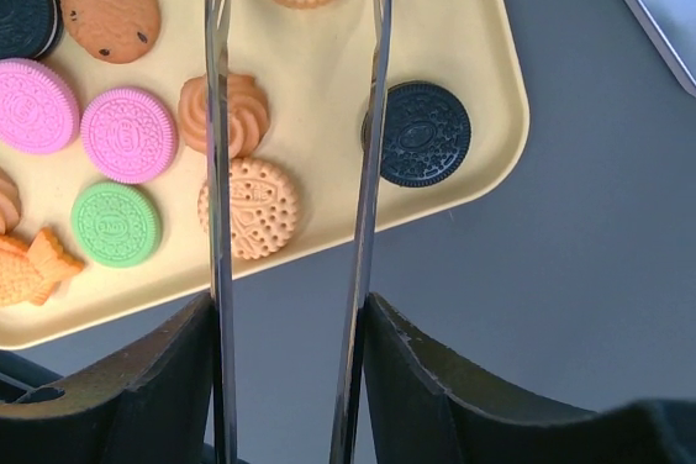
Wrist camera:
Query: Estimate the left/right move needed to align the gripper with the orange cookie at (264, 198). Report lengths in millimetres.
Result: 13 millimetres to the left
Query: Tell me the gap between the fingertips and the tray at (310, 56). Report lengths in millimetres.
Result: 120 millimetres
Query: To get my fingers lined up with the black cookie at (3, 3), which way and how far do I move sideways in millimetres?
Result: 124 millimetres to the left
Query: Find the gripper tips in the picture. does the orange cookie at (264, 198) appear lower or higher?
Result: higher
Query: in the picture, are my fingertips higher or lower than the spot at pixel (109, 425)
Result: higher
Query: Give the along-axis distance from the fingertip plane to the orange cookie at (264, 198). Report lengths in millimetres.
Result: 78 millimetres
